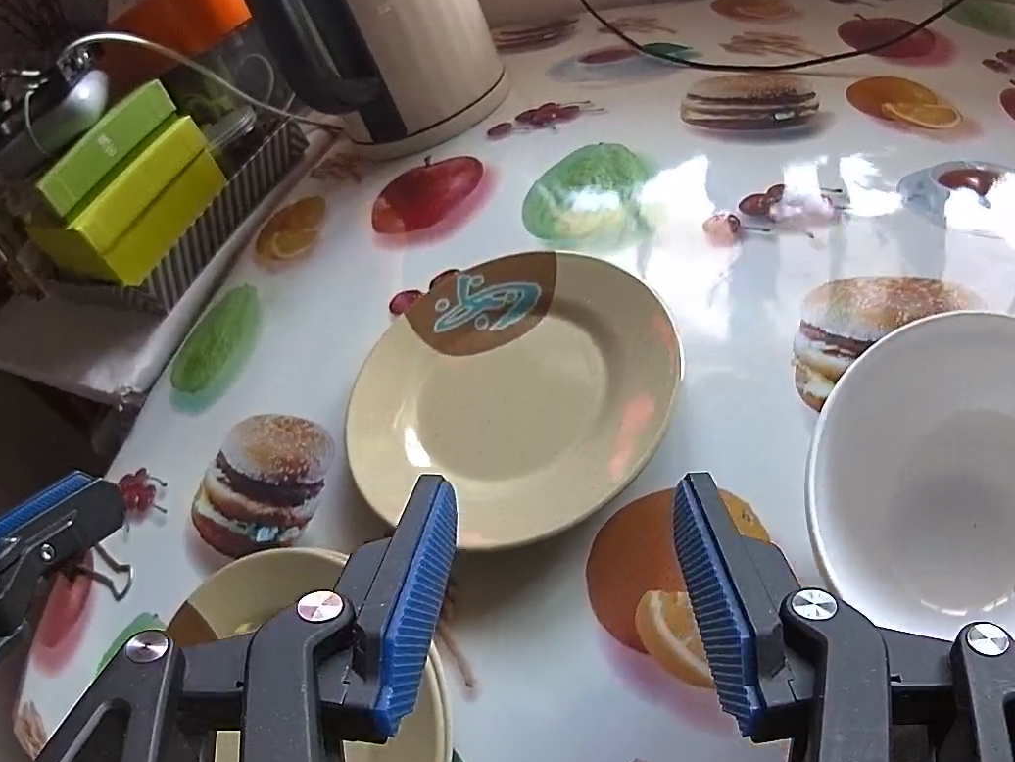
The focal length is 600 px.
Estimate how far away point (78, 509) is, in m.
0.143
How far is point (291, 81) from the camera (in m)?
0.335
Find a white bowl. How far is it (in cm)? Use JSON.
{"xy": [982, 474], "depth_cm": 15.7}
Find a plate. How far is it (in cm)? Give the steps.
Location: (530, 381)
Endpoints: (382, 517), (644, 285)
Span in the image = sqrt((644 - 382)^2 + (517 - 285)^2) = 350 px
Physical span: about 14.6 cm
Distance = focal length * physical span / span in the image = 600 * 14.6 / 350 = 25.0 cm
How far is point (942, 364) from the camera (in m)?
0.154
